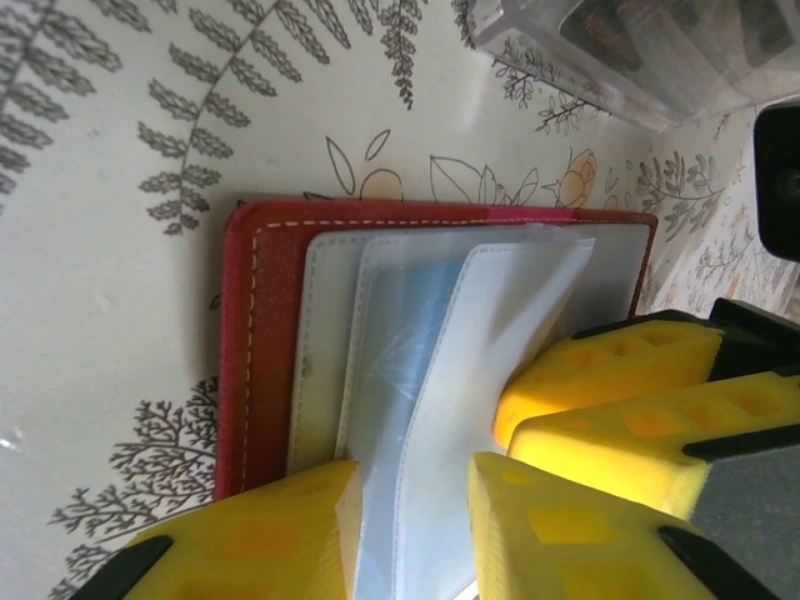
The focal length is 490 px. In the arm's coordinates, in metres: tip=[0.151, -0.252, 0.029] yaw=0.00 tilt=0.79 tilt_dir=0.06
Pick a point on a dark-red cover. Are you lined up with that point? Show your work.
Dark-red cover: pixel (270, 231)
Going straight down, the gripper lands at: (376, 452)
Error right in the picture ~ -0.017 m
Error up in the picture ~ 0.051 m
Picture right, in the arm's axes = (cos(yaw), sin(yaw)) = (cos(0.00), sin(0.00)) = (1.000, 0.000)
Picture up, in the arm's axes = (-sin(yaw), cos(yaw)) = (0.000, 1.000)
Move = error right * picture right + error up * picture up = -0.017 * (1.000, 0.000) + 0.051 * (0.000, 1.000) = (-0.017, 0.051) m
Goal = tip + move = (0.151, -0.252) + (-0.017, 0.051) = (0.134, -0.201) m
Length of the move = sqrt((-0.017)**2 + 0.051**2) = 0.054 m
Lined up (within 0.02 m)? 0.054 >= 0.02, so no
